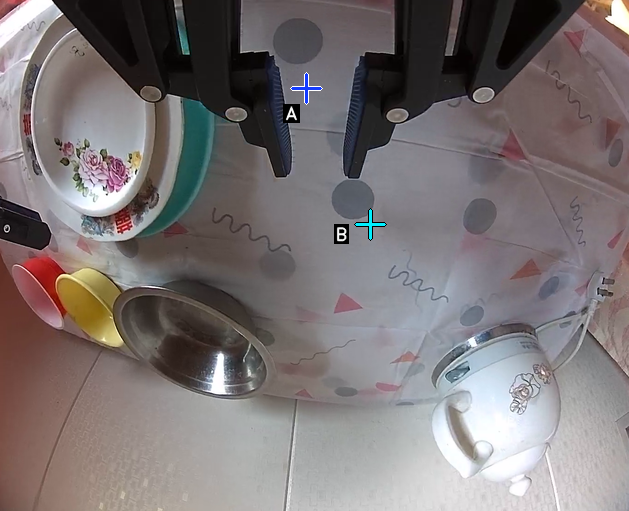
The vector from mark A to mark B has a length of 11.0 centimetres.
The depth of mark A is 15.9 centimetres.
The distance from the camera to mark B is 21.2 centimetres.
